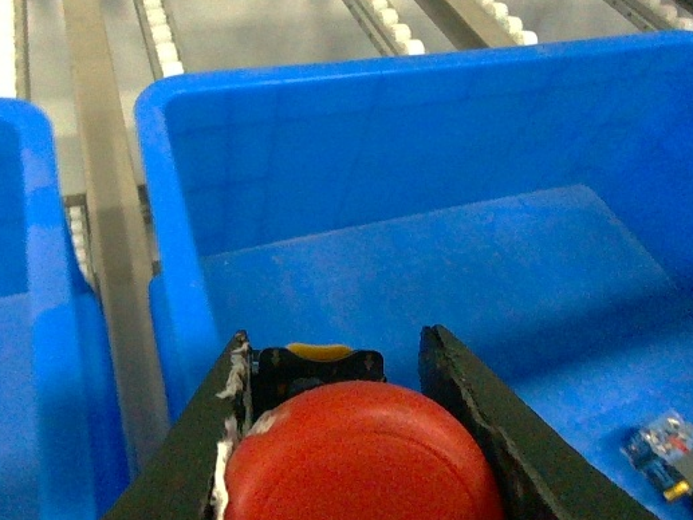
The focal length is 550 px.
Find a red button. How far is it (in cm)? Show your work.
Location: (359, 461)
Edges: (231, 458), (484, 458)
Size in pixels = 484 - 231 = 253 px
Physical size ~ 3.3 cm
Distance from the camera = focal length * physical size / size in pixels = 550 * 3.3 / 253 = 7.2 cm
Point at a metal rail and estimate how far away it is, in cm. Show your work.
Location: (105, 215)
Edges: (86, 183), (133, 176)
Size in pixels = sqrt((133 - 86)**2 + (183 - 176)**2) = 48 px
Physical size ~ 3.6 cm
Distance from the camera = focal length * physical size / size in pixels = 550 * 3.6 / 48 = 41.2 cm
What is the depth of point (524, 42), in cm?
69.2
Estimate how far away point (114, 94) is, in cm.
51.4
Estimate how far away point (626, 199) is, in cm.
48.9
